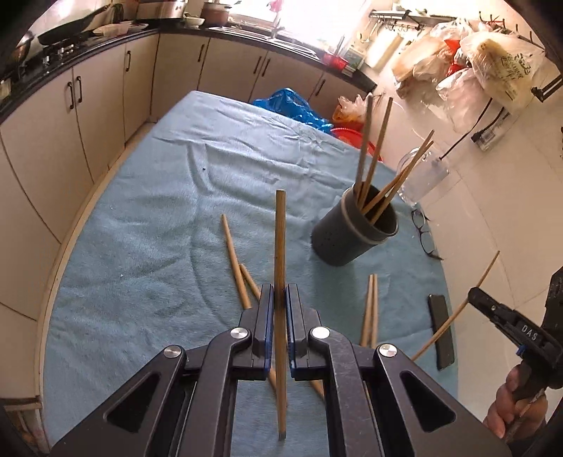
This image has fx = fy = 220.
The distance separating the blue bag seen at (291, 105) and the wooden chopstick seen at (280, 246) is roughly 81cm.
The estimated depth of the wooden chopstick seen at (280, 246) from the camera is 13cm.
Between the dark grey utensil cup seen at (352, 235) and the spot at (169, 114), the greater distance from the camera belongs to the spot at (169, 114).
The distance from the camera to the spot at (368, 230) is 23cm.
